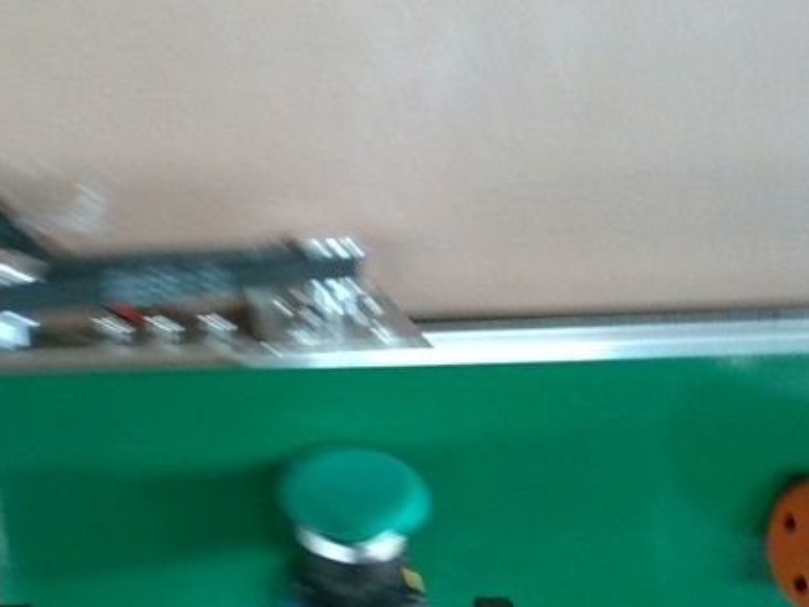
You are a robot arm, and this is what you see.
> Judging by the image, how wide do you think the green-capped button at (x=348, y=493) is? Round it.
about 3 cm
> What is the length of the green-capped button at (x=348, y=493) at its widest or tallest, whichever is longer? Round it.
about 4 cm
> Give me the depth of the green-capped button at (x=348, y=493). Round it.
about 21 cm
